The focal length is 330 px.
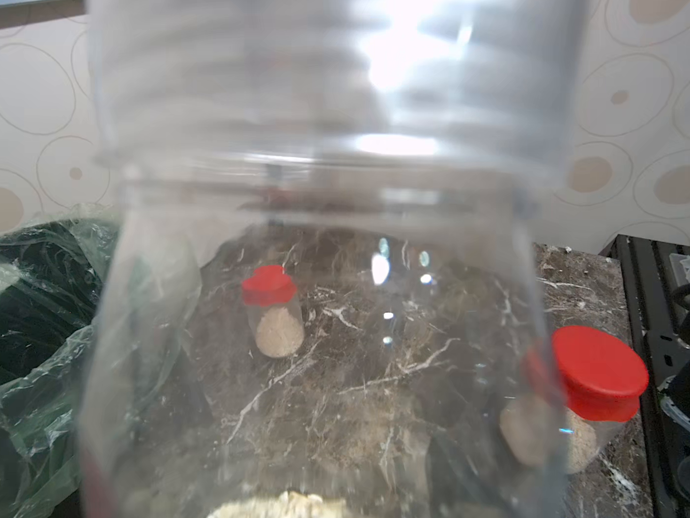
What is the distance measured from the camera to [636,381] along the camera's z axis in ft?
0.914

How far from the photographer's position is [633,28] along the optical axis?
0.495 meters

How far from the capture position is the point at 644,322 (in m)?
0.494

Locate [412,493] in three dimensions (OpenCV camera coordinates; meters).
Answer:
(0.016, 0.054, 0.084)

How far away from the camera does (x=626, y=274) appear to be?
561 mm

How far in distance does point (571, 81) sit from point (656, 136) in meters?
0.143

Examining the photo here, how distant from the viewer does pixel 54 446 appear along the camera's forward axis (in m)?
0.161

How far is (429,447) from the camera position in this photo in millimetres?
346

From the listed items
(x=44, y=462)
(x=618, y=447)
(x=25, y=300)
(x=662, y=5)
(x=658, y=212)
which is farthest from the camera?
(x=658, y=212)

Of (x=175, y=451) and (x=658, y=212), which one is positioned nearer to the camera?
(x=175, y=451)

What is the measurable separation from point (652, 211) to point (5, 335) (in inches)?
34.66

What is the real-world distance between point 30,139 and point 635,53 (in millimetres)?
847

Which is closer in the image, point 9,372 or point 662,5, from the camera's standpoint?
point 9,372

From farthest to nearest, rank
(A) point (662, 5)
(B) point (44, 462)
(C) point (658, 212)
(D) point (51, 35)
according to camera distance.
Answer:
(C) point (658, 212)
(A) point (662, 5)
(D) point (51, 35)
(B) point (44, 462)

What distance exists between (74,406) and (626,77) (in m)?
0.724

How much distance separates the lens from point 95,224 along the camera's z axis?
23.8cm

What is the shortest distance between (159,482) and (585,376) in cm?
36.4

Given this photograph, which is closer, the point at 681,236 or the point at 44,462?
the point at 44,462

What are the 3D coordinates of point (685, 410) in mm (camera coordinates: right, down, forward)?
(339, 143, 377)

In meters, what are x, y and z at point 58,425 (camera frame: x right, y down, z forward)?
(-0.153, 0.084, 0.157)

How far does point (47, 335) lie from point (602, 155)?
0.795 m

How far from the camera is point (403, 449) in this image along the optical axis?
0.337 m

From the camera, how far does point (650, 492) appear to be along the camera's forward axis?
1.116 ft
